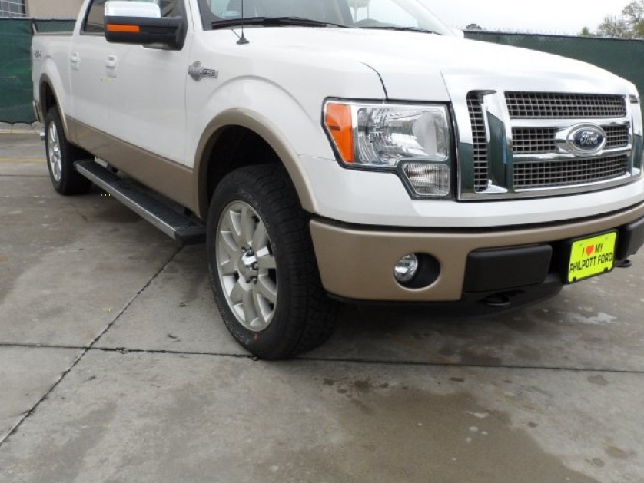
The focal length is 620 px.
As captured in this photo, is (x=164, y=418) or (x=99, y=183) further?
(x=99, y=183)

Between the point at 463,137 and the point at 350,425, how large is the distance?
1156mm

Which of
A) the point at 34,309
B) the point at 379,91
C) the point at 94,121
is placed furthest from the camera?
the point at 94,121

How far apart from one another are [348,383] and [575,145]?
1.37 meters

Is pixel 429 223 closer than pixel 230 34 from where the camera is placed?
Yes

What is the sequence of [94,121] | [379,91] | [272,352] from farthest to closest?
[94,121] → [272,352] → [379,91]

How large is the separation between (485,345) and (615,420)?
731mm

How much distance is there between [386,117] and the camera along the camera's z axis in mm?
2169

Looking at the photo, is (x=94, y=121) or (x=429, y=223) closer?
(x=429, y=223)

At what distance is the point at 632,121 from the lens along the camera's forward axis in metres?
2.77

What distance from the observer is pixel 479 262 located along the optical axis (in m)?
2.21

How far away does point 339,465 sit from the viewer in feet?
7.01

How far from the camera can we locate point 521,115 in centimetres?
230

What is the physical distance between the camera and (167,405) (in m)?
2.47

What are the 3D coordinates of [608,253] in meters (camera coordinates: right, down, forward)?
(1.25, 0.05, 2.66)

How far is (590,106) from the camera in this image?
2543 millimetres

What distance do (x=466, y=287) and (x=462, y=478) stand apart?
2.15 ft

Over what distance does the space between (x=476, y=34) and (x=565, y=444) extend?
346 inches

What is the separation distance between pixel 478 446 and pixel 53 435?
5.03 ft

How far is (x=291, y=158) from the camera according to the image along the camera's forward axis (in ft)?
7.71

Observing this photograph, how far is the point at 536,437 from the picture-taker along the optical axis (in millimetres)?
2319

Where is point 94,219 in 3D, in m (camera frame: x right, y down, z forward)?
(-1.85, -0.18, 5.08)

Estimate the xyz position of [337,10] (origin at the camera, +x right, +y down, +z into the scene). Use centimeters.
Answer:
(9, -129, 339)
